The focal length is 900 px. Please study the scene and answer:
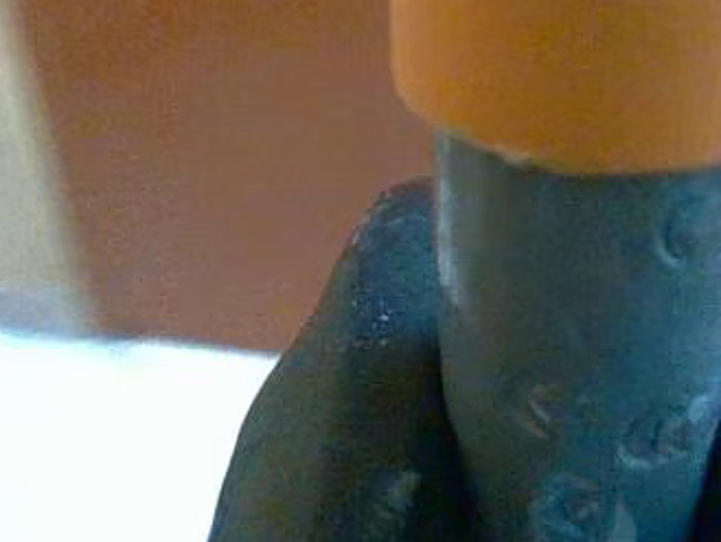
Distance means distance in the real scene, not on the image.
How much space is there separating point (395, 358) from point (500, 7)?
27 mm

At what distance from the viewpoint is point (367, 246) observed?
75mm

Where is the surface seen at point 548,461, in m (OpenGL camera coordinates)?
(0.013, -0.013, -0.060)

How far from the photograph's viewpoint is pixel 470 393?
6.2cm

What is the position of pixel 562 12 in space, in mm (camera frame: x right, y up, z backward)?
(12, 15, -50)

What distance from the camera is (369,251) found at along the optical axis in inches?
2.93

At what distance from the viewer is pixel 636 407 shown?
57mm

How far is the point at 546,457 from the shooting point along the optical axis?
0.198ft

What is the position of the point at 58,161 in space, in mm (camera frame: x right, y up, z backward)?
(-337, 126, -1038)

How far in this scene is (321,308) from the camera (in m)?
0.07

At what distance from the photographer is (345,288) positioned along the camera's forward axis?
0.07m

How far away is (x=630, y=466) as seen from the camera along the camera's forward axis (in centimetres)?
5.9

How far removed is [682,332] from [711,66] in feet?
0.06

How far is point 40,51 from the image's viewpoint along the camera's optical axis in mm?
949
